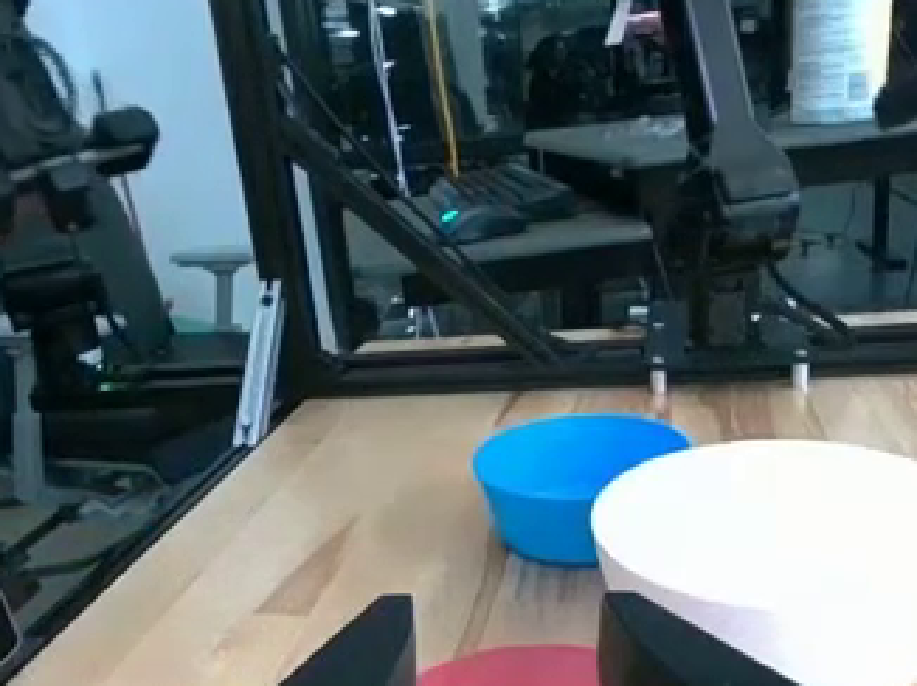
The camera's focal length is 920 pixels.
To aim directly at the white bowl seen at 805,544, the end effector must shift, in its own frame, down.
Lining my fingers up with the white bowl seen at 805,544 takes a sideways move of 0.171 meters to the right.
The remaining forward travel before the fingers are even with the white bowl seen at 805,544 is 0.305 meters.
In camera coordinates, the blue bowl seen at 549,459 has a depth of 0.550 meters.
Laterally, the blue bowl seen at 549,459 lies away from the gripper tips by 0.062 meters to the right.
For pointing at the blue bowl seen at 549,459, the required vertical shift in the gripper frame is down.
